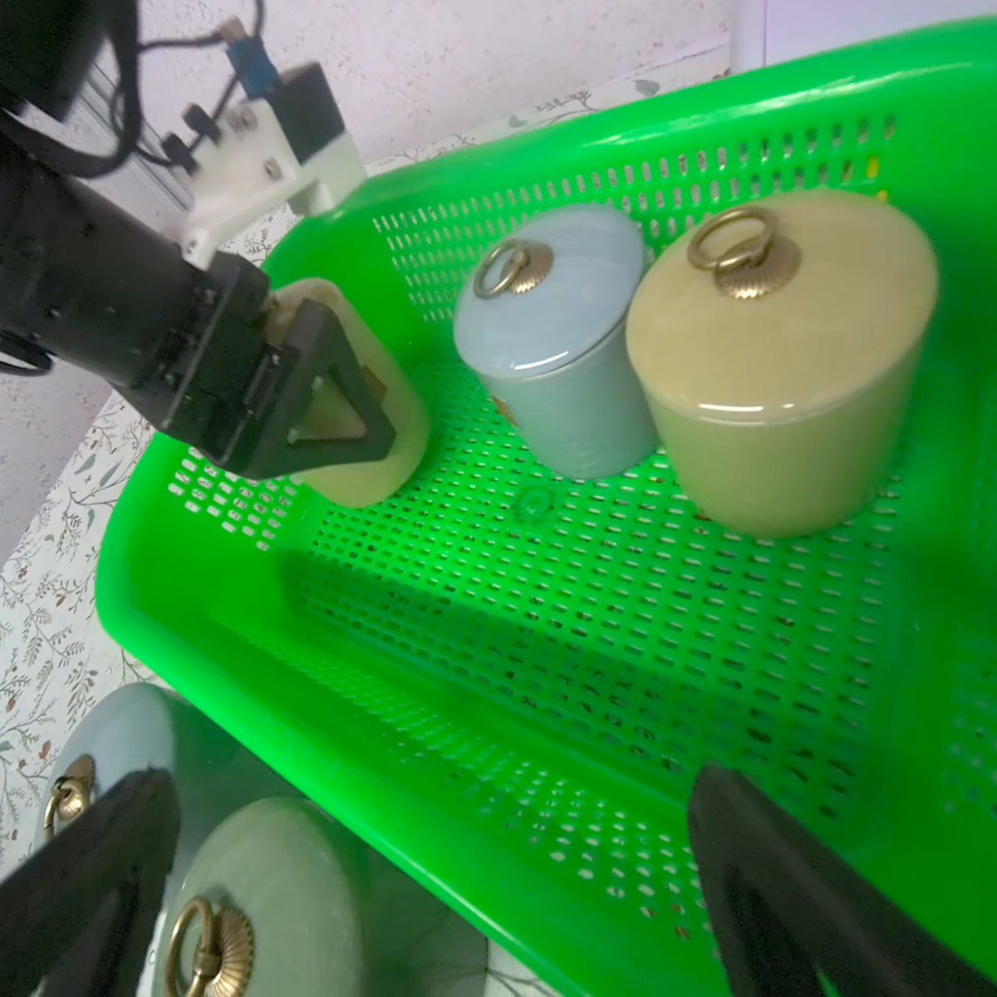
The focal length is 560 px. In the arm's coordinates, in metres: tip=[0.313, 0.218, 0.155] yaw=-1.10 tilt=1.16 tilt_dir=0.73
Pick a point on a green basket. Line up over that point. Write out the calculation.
Green basket: at (491, 655)
Where the gripper would land: (568, 844)
Offset right in the image ~ -0.052 m
Offset up in the image ~ 0.078 m
Image right, in the arm's axes = (cos(yaw), sin(yaw)) = (cos(-1.10), sin(-1.10)) = (0.454, -0.891)
Image up, in the arm's axes = (-sin(yaw), cos(yaw)) = (0.891, 0.454)
Move = offset right * image right + offset up * image up = -0.052 * (0.454, -0.891) + 0.078 * (0.891, 0.454) = (0.046, 0.082) m
Goal = tip + move = (0.313, 0.218) + (0.046, 0.082) = (0.359, 0.300) m
Distance to move = sqrt(0.046**2 + 0.082**2) = 0.094 m
Already lined up (within 0.02 m)? 0.094 >= 0.02, so no
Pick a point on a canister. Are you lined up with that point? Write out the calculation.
Canister: at (547, 296)
Where the gripper would land: (568, 844)
Offset right in the image ~ 0.023 m (as if seen from straight overhead; perspective puts the point's pixel left of the landing spot)
Offset up in the image ~ 0.166 m
Image right, in the arm's axes = (cos(yaw), sin(yaw)) = (cos(-1.10), sin(-1.10)) = (0.454, -0.891)
Image up, in the arm's axes = (-sin(yaw), cos(yaw)) = (0.891, 0.454)
Move = offset right * image right + offset up * image up = 0.023 * (0.454, -0.891) + 0.166 * (0.891, 0.454) = (0.158, 0.055) m
Goal = tip + move = (0.313, 0.218) + (0.158, 0.055) = (0.471, 0.273) m
Distance to move = sqrt(0.158**2 + 0.055**2) = 0.167 m
Lined up (within 0.02 m)? 0.167 >= 0.02, so no
